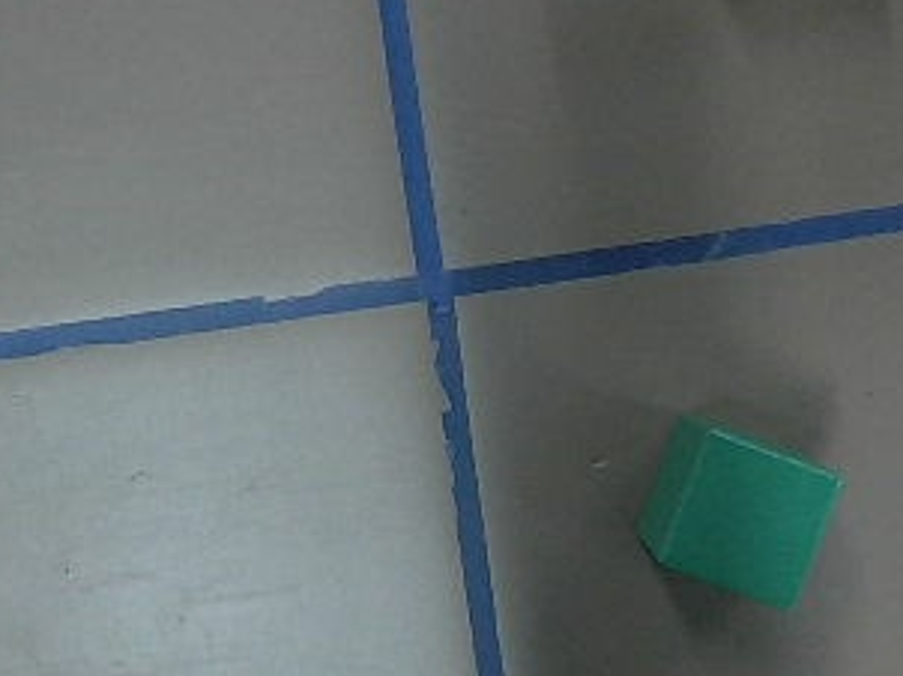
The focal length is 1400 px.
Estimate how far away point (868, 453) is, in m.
0.52
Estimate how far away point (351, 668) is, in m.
0.53
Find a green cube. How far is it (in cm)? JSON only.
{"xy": [737, 509], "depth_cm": 46.5}
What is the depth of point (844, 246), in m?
0.51
